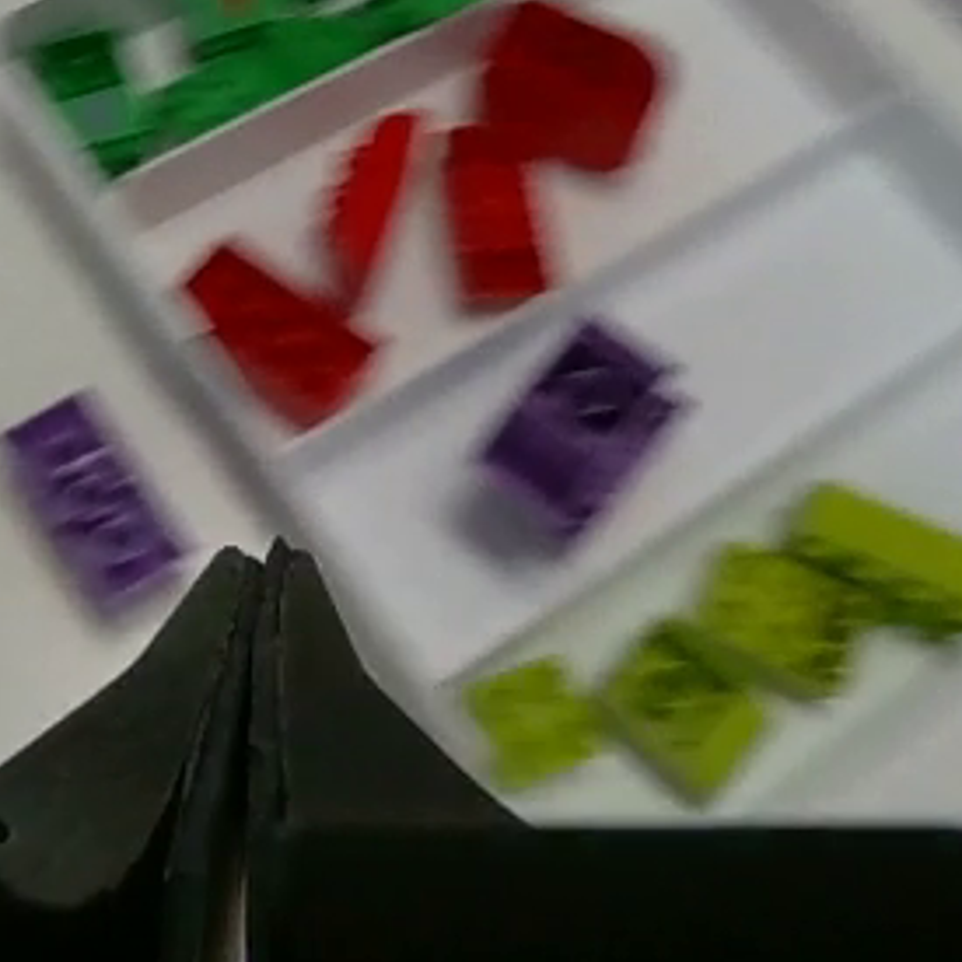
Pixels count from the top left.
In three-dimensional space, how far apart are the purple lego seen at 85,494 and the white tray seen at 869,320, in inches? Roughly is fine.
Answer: That's roughly 11 in.
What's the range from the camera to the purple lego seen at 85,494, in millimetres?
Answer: Roughly 409 mm.
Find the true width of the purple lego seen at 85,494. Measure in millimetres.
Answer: 30 mm wide.
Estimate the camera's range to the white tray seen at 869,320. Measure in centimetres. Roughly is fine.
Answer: About 47 cm from the camera.
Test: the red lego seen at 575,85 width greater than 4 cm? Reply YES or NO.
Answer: YES
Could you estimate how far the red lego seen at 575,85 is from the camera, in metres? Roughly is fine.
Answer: 0.45 m.
